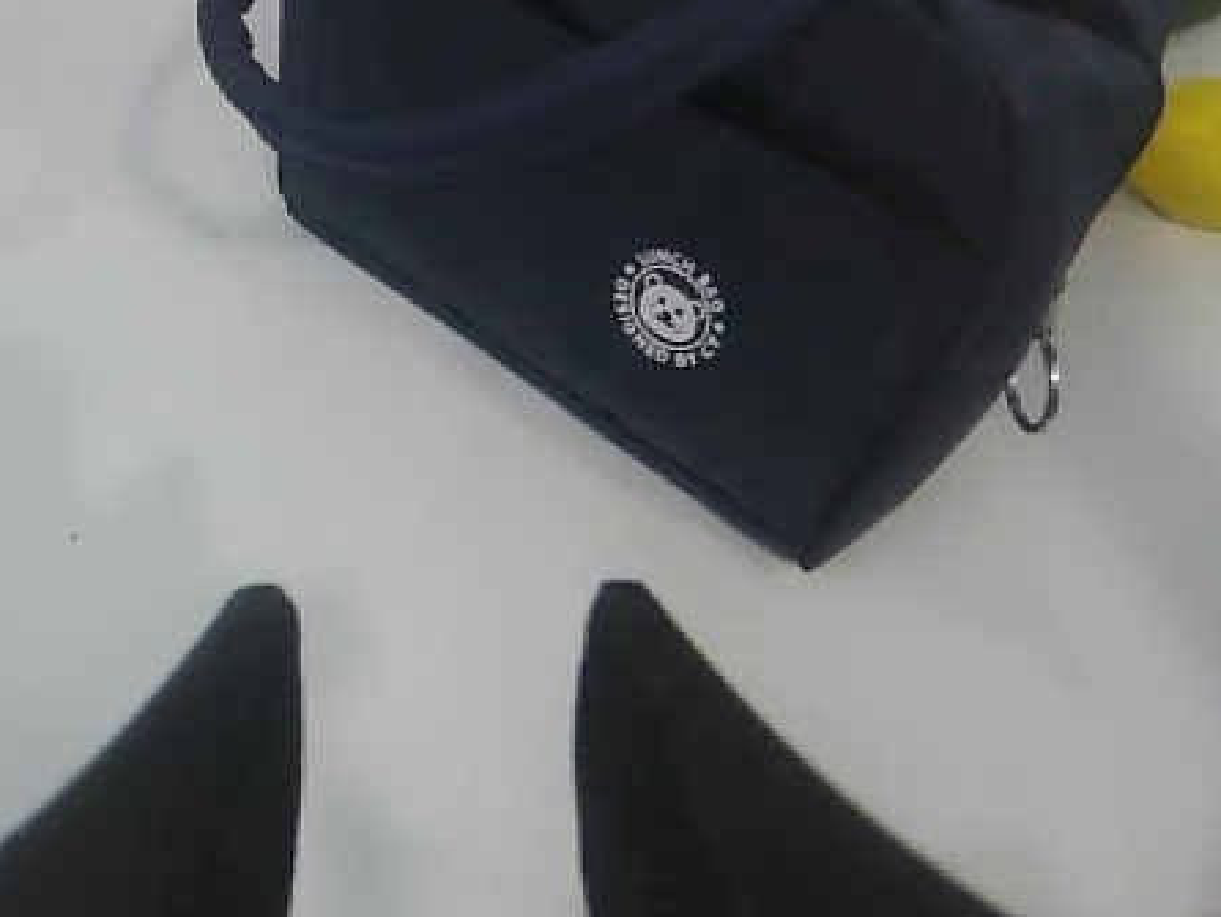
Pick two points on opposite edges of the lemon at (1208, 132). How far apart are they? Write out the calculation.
Real size ≈ 5.7 cm
Edge pixels: (1208, 80), (1208, 228)
Size in the image = 228 − 80 = 148 px
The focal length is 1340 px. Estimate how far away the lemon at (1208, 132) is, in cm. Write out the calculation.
Distance from the camera = focal length × real size ÷ size in the image = 1340 × 5.7 ÷ 148 = 51.6 cm
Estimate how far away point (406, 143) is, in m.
0.334
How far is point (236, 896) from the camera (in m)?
0.088
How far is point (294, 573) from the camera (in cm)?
41.2
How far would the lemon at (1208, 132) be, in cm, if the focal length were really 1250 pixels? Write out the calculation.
Distance from the camera = focal length × real size ÷ size in the image = 1250 × 5.7 ÷ 148 = 48.1 cm
